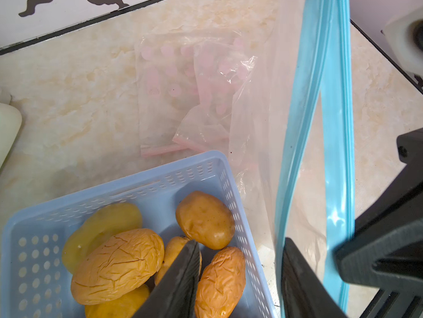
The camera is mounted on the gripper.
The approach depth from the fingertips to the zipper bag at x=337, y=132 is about 2.3 cm.
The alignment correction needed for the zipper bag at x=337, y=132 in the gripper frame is 4.9 cm right and 5.0 cm up.
